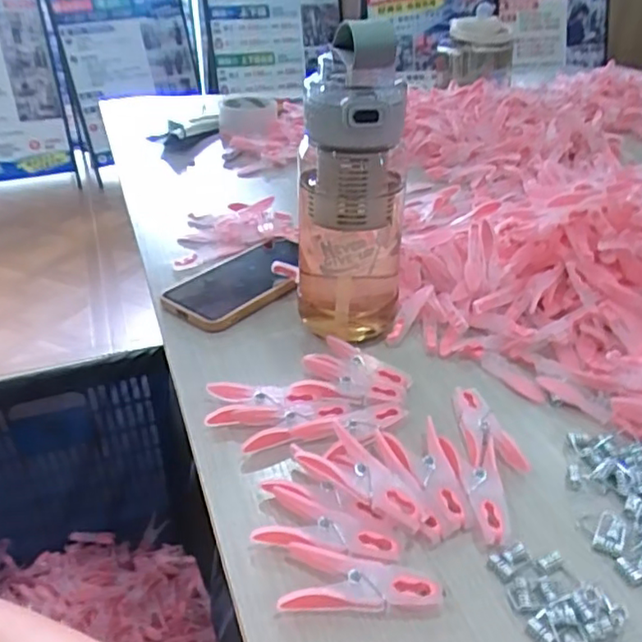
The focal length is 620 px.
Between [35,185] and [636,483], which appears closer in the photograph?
[636,483]

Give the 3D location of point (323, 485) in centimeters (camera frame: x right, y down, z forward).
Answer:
(0.2, 9.5, 35.6)

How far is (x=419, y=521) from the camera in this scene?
1.098ft

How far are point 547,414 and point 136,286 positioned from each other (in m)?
1.654

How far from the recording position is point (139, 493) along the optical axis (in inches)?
45.72

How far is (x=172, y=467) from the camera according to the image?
116.6cm

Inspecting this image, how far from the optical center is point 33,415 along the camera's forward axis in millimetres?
1038

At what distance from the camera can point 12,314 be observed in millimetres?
1824

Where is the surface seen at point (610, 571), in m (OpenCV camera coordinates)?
(0.151, 0.131, 0.322)

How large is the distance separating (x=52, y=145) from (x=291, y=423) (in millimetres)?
2512

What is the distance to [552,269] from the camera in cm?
52.2

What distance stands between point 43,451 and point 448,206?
0.812 m

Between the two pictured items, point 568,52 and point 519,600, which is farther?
point 568,52

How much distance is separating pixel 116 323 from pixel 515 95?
4.273ft

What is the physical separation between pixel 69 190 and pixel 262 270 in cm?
216.5

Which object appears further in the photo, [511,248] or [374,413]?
[511,248]

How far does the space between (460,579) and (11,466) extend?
3.166 ft

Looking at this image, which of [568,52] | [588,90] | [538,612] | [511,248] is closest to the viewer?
[538,612]

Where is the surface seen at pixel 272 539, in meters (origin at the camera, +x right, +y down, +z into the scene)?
(-0.026, 0.118, 0.333)

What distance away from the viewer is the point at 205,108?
1038 mm

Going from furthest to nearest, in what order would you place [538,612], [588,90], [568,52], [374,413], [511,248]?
[568,52] → [588,90] → [511,248] → [374,413] → [538,612]

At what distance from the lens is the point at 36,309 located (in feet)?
6.106

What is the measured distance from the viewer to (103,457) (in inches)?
44.10
